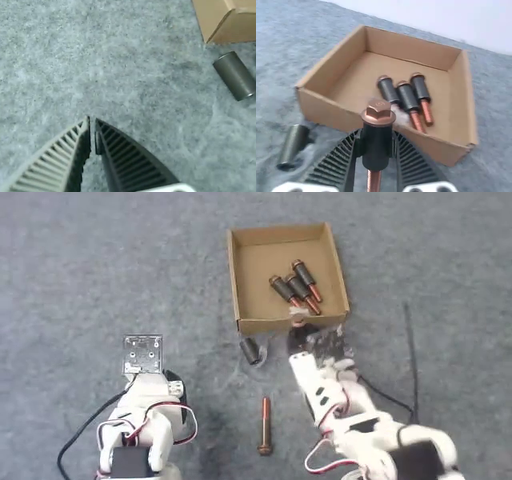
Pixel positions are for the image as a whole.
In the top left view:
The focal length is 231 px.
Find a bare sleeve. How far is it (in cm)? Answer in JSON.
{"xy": [237, 76], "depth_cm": 15.7}
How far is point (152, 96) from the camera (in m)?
0.159
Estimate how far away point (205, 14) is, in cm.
16.9
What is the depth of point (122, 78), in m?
0.164
